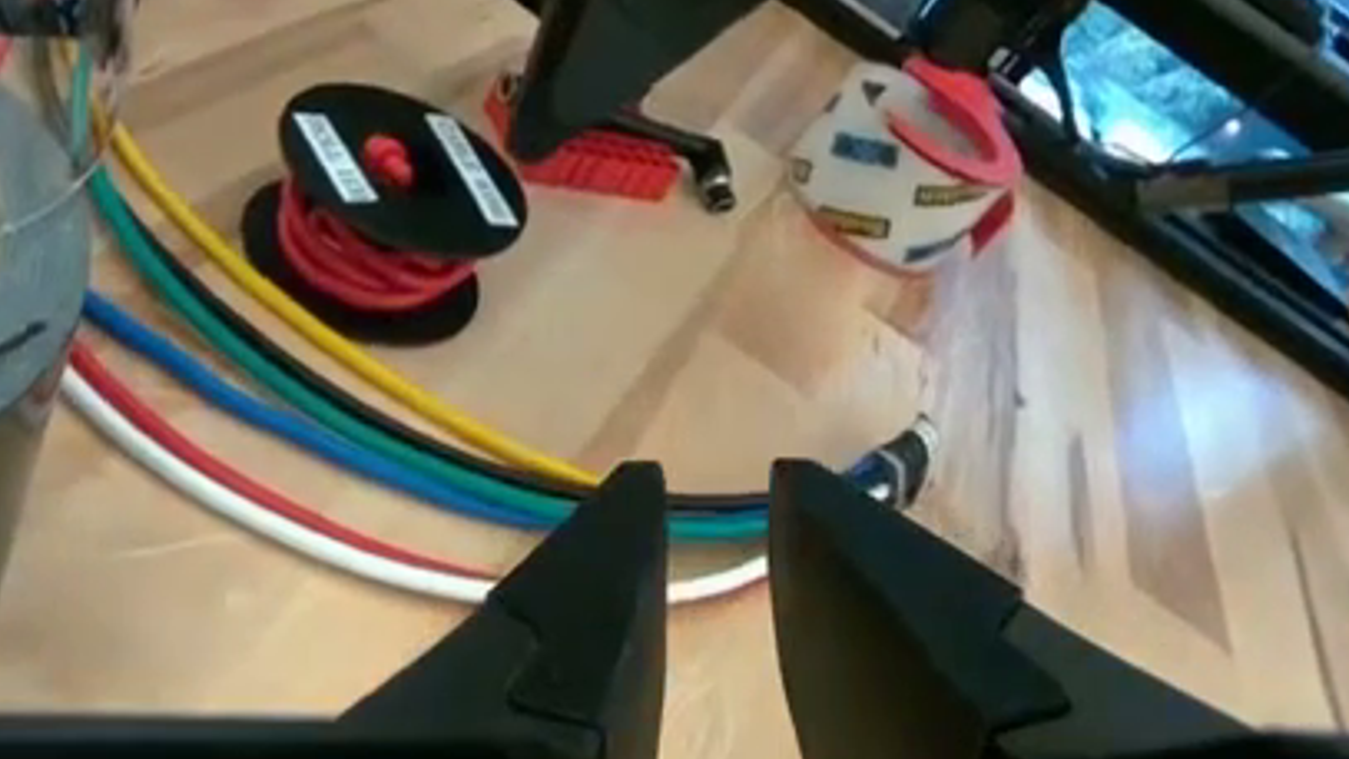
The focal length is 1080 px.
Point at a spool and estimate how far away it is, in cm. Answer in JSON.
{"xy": [396, 207], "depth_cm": 26.0}
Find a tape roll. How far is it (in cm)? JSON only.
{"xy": [903, 160], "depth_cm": 43.3}
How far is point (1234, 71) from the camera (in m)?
0.917
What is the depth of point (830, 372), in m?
0.377
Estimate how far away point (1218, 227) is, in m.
0.710
